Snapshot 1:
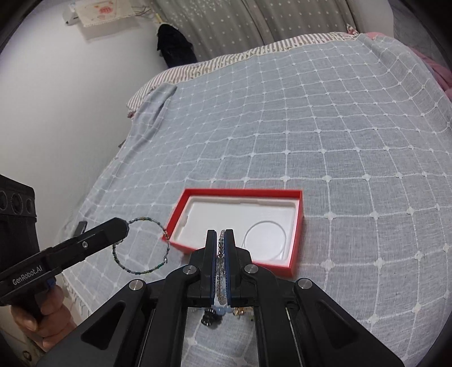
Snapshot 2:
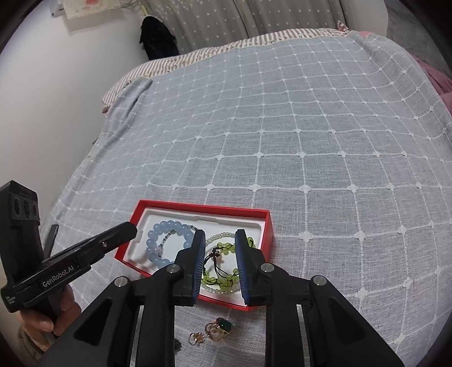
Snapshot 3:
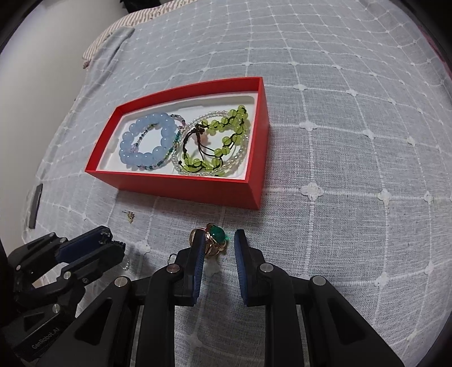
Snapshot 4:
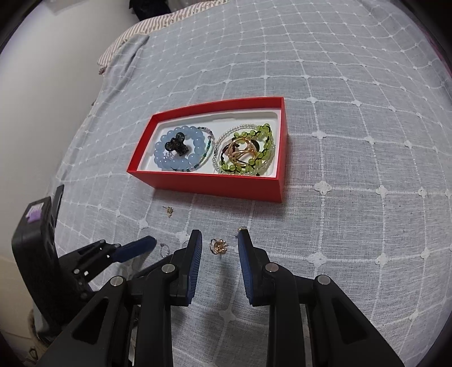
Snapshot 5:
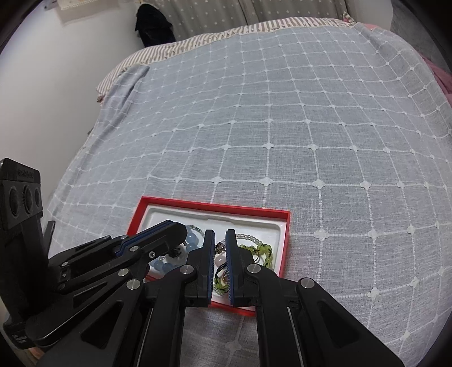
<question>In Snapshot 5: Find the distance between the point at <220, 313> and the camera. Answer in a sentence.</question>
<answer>Measured from the camera, the point at <220, 313> is 0.157 metres away.</answer>
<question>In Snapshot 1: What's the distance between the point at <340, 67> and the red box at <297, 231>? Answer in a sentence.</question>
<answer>The point at <340, 67> and the red box at <297, 231> are 0.622 metres apart.</answer>
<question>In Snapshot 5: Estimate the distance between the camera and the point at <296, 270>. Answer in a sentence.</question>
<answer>The photo places the point at <296, 270> at a depth of 0.161 metres.</answer>
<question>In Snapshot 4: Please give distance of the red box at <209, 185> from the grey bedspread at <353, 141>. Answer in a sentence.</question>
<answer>A string stretched from the red box at <209, 185> to the grey bedspread at <353, 141> would measure 0.181 metres.</answer>
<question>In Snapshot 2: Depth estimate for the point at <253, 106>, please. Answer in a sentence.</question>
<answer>In camera coordinates, the point at <253, 106> has a depth of 0.418 metres.</answer>
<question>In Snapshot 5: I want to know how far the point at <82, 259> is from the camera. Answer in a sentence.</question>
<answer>Looking through the camera, the point at <82, 259> is about 0.093 metres away.</answer>
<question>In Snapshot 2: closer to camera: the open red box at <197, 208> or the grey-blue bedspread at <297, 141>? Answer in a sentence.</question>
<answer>Comparing the open red box at <197, 208> with the grey-blue bedspread at <297, 141>, the nearer to the camera is the open red box.</answer>
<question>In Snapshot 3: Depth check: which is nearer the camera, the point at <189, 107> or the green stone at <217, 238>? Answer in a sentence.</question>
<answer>The point at <189, 107> and the green stone at <217, 238> differ in depth, and the closer of them is the green stone at <217, 238>.</answer>
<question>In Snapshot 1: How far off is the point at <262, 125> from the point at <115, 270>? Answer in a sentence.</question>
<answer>The distance of the point at <115, 270> from the point at <262, 125> is about 0.499 metres.</answer>
